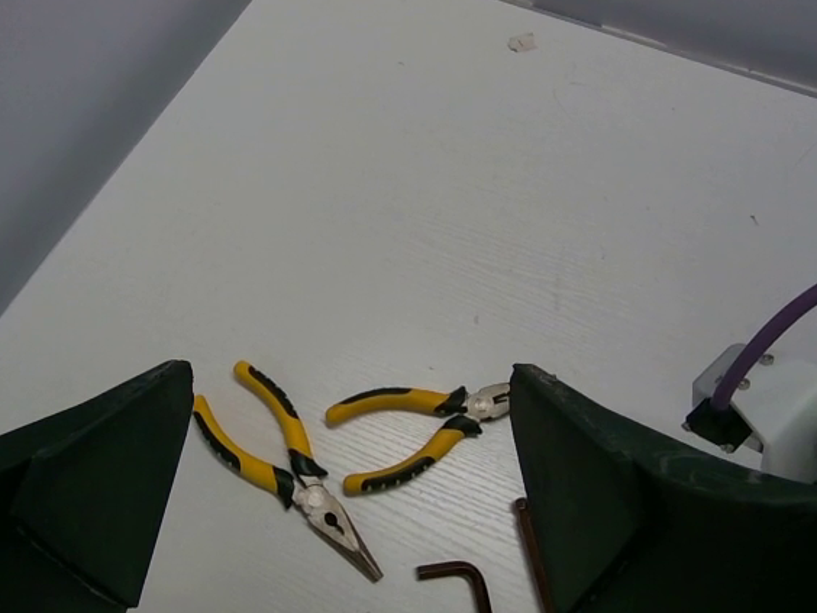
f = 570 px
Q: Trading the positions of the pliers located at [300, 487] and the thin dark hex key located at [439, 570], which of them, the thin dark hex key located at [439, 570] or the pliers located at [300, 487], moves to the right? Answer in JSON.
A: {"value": "the pliers"}
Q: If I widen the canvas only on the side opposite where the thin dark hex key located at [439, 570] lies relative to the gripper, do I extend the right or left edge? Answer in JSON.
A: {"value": "left"}
